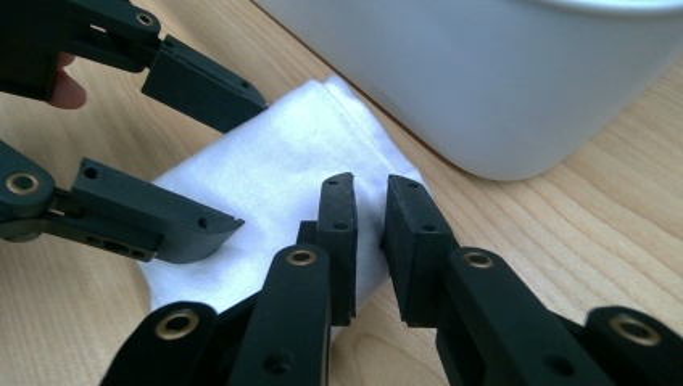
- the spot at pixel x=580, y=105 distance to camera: 10cm
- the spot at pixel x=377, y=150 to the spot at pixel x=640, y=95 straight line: 14cm
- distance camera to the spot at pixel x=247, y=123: 13cm
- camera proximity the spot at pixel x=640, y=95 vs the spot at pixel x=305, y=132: the spot at pixel x=305, y=132
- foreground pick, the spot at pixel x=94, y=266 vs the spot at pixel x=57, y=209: the spot at pixel x=57, y=209
